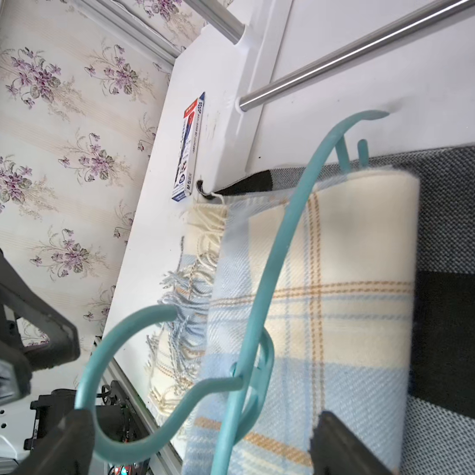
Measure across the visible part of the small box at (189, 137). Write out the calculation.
True size ~ 18.5 cm
Edge pixels: (181, 199), (195, 100)
Apparent size = sqrt((195 - 181)**2 + (199 - 100)**2) = 100 px
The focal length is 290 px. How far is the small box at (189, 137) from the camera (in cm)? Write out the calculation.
Distance = focal length * true size / apparent size = 290 * 18.5 / 100 = 53.6 cm
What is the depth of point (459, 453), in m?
0.160
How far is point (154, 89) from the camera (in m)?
0.785
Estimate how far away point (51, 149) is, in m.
0.683
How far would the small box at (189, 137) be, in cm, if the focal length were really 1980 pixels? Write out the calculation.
Distance = focal length * true size / apparent size = 1980 * 18.5 / 100 = 366.3 cm
